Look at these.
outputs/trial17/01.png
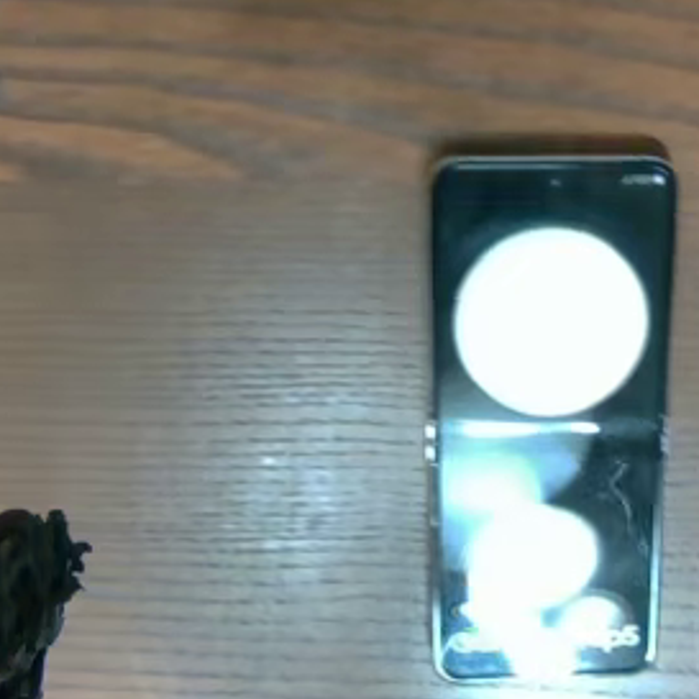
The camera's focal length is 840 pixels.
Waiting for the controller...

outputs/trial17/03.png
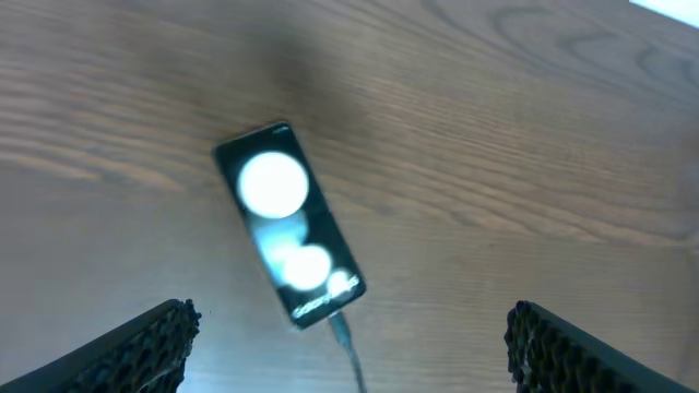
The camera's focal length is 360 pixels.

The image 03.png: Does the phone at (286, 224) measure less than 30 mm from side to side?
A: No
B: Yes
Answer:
A: No
